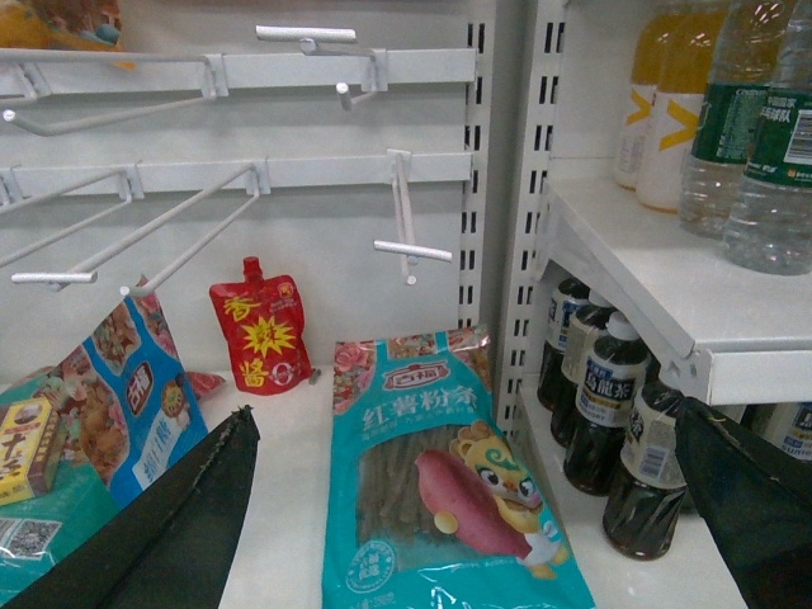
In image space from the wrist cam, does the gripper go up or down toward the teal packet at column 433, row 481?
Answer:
down
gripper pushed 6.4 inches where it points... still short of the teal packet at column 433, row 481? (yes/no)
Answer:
Yes.
